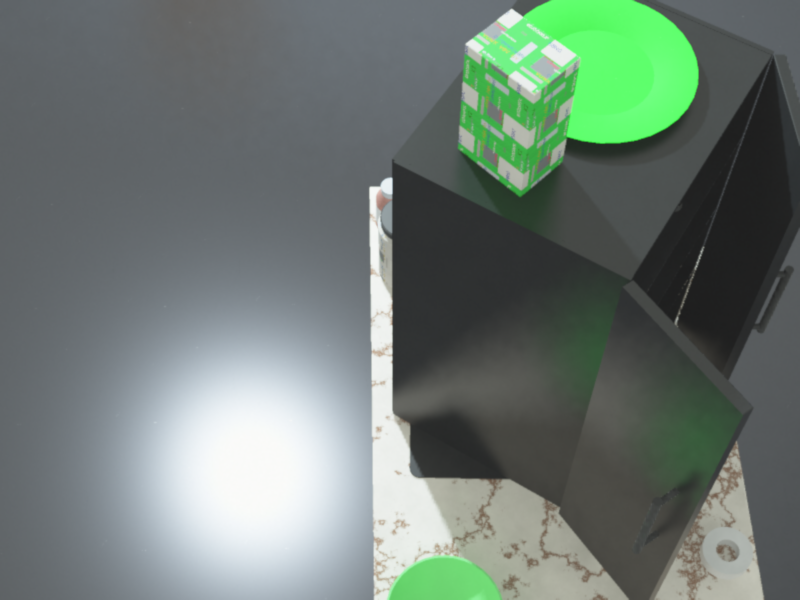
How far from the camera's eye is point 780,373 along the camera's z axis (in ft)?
9.348

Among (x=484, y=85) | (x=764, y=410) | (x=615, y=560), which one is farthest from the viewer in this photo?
(x=764, y=410)

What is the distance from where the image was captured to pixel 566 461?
66.97 inches

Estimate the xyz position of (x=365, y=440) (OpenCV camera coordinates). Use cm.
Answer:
(-7.3, 29.7, 275.9)

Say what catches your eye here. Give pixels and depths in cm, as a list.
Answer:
- plate (621,67): 145.7 cm

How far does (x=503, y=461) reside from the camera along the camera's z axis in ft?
5.934

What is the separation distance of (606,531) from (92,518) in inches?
52.30

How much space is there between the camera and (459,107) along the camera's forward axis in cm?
143.1

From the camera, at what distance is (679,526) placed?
1.489 m

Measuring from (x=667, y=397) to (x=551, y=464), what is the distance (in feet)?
1.332

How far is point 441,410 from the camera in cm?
179.5

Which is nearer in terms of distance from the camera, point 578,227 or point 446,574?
point 578,227

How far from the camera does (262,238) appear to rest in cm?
302.8

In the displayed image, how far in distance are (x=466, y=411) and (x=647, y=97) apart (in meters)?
0.523

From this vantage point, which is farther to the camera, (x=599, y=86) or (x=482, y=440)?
(x=482, y=440)

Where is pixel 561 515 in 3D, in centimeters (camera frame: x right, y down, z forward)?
(22.3, 29.8, 180.6)

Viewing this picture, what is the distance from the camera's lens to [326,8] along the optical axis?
11.193 ft

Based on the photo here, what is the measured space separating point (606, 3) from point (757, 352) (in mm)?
1554
